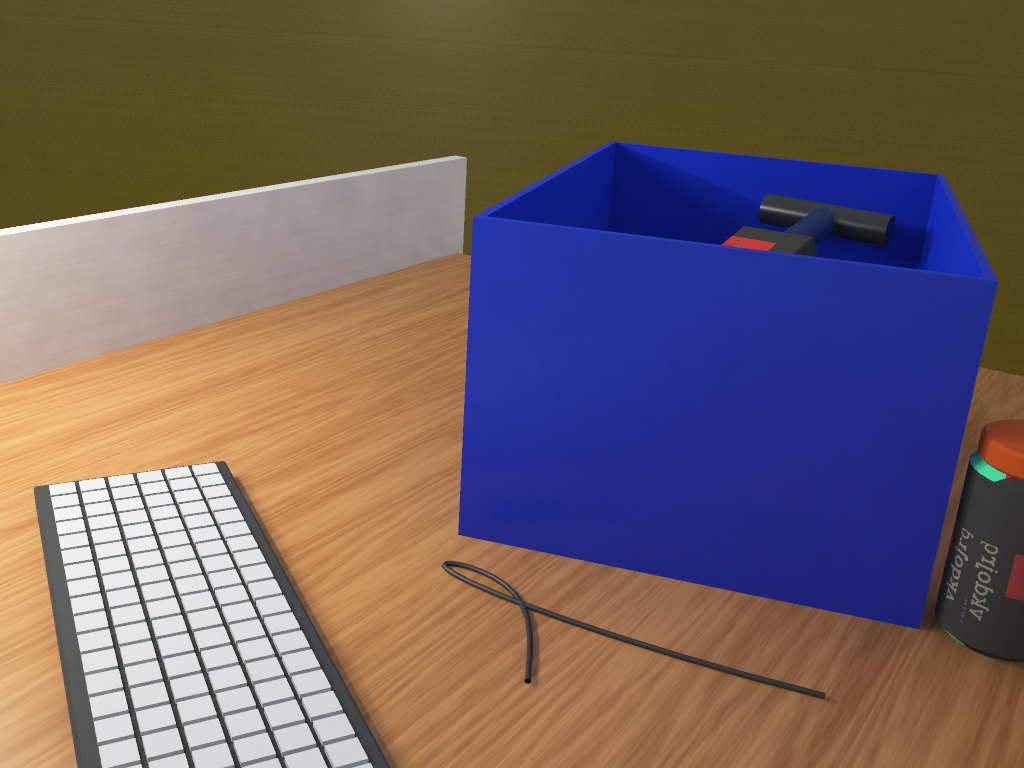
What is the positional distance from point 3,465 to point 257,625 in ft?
1.04

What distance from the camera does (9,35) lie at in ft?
9.82

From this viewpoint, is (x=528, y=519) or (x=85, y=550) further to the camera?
(x=528, y=519)

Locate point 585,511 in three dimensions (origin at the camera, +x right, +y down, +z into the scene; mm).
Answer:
(48, 83, 693)

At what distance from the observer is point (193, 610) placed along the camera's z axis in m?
0.59

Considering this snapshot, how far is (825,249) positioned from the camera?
978mm

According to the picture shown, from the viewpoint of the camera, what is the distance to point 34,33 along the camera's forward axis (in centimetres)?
298.7

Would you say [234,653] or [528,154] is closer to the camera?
[234,653]

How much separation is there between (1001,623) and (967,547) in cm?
4.6

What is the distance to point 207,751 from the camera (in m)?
0.49

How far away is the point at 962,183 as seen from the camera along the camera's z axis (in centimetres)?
303.3

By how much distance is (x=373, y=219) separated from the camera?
51.43 inches

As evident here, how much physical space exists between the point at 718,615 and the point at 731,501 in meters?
0.07

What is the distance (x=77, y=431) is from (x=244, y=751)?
44.3 cm

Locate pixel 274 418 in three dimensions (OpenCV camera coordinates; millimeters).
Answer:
(-200, 29, 897)

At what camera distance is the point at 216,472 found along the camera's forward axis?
0.76 m

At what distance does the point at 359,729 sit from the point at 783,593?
0.960 ft

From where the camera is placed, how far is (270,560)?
655mm

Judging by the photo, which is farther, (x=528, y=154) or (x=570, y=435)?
(x=528, y=154)

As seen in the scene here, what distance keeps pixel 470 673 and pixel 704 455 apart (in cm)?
19.6

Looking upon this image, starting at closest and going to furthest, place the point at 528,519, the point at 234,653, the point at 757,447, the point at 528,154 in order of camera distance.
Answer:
the point at 234,653
the point at 757,447
the point at 528,519
the point at 528,154

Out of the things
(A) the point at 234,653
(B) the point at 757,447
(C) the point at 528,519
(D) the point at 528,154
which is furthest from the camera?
(D) the point at 528,154

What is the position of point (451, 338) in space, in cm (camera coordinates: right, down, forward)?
(-6.4, -4.8, 112.4)
